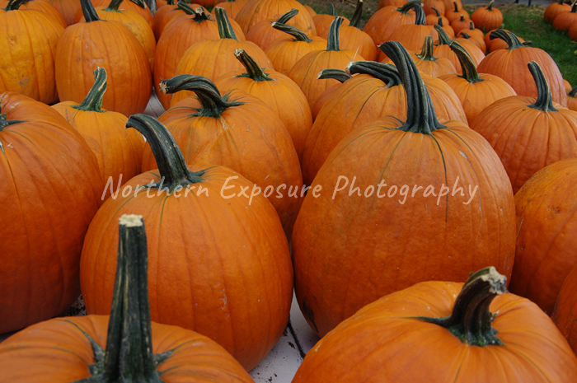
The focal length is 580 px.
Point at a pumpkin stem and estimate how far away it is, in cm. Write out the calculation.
Position in the image: (413, 91)
Edges: (394, 41), (429, 133)
Size in the image = sqrt((429 - 394)^2 + (133 - 41)^2) = 98 px
Physical size: about 13.6 cm
Distance from the camera = focal length * physical size / size in the image = 580 * 13.6 / 98 = 80.5 cm
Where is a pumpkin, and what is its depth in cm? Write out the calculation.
Position in the image: (396, 217)
Edges: (299, 305), (480, 135)
Size in the image = sqrt((480 - 299)^2 + (305 - 135)^2) = 248 px
Physical size: about 32.6 cm
Distance from the camera = focal length * physical size / size in the image = 580 * 32.6 / 248 = 76.2 cm
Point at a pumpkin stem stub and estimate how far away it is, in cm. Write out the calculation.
Position in the image: (475, 309)
Edges: (461, 340), (494, 268)
Size in the image = sqrt((494 - 461)^2 + (340 - 268)^2) = 79 px
Physical size: about 7.8 cm
Distance from the camera = focal length * physical size / size in the image = 580 * 7.8 / 79 = 57.3 cm
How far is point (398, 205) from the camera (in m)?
0.735
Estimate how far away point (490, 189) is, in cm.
74.7
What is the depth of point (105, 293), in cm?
74.6
